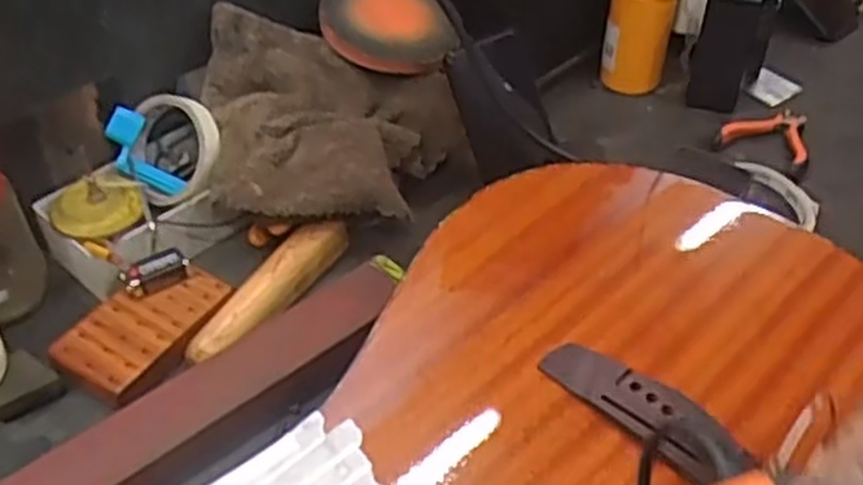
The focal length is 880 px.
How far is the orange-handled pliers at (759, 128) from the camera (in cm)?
84.4
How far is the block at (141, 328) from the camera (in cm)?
65.4
